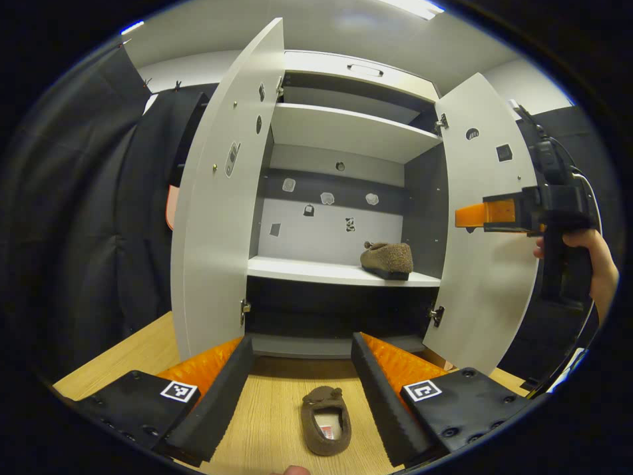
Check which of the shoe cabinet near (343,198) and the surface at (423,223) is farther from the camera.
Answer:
The shoe cabinet near (343,198)
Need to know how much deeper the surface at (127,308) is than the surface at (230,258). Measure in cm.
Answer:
Roughly 35.3 cm
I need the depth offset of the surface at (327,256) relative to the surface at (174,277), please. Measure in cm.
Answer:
Roughly 58.3 cm
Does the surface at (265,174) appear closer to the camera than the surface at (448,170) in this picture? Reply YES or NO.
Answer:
NO
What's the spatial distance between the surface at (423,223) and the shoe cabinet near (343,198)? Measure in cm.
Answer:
Roughly 29.0 cm
